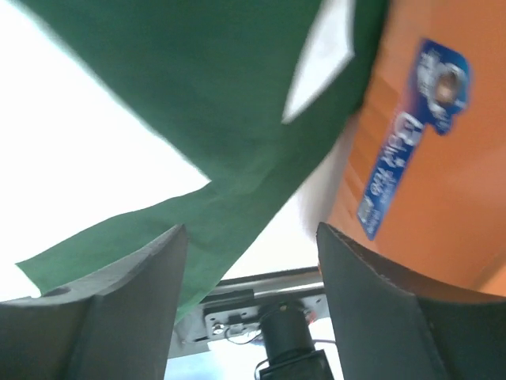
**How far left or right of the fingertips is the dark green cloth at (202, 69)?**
left: 1.3 inches

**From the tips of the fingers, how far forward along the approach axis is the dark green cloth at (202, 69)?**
4.4 inches

